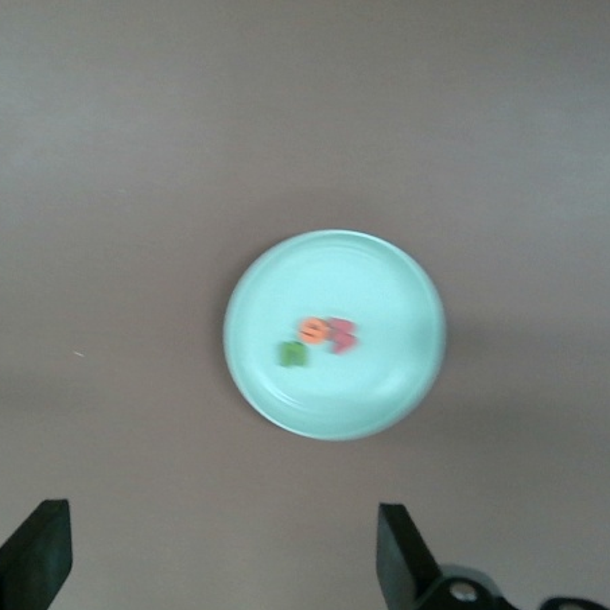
Operator: If we only count the gripper's forward direction, how far is the blue plate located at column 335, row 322 from the fingertips? No need to be exact. Answer in a sentence.
Robot: It's 0.34m.
Operator: Is the target, the blue plate, left or right of where the fingers are? Answer in a sentence.
Robot: It's right for the blue plate.
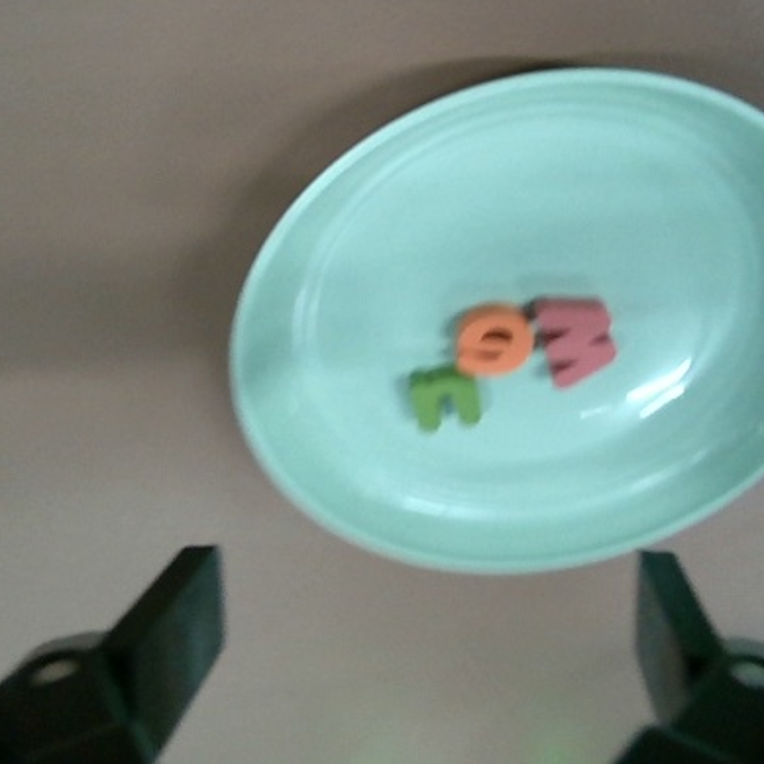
Operator: If we only count the gripper's forward direction, how far is the orange letter located at column 495, row 336 from the fingertips? No need to be exact. Answer in a sentence.
Robot: It's 0.09m.
Operator: Is the target, the orange letter located at column 495, row 336, left or right of where the fingers are? Answer in a sentence.
Robot: It's right for the orange letter located at column 495, row 336.
